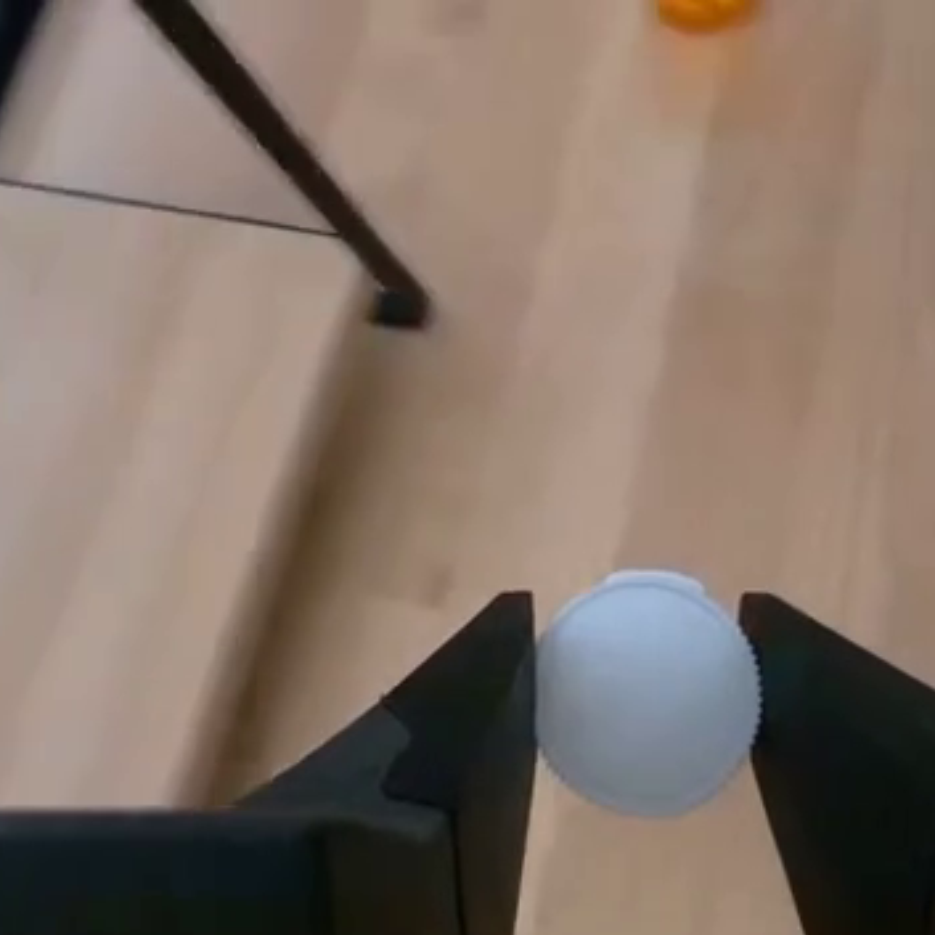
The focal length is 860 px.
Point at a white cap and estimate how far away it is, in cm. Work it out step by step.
Position in the image: (644, 658)
Endpoints: (647, 573), (647, 814)
Size in pixels = 814 − 573 = 241 px
True size ≈ 2.6 cm
Distance = focal length × true size ÷ size in pixels = 860 × 2.6 ÷ 241 = 9.3 cm
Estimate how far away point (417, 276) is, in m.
0.29
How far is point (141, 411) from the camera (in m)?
0.25
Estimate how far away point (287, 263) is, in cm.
24.8
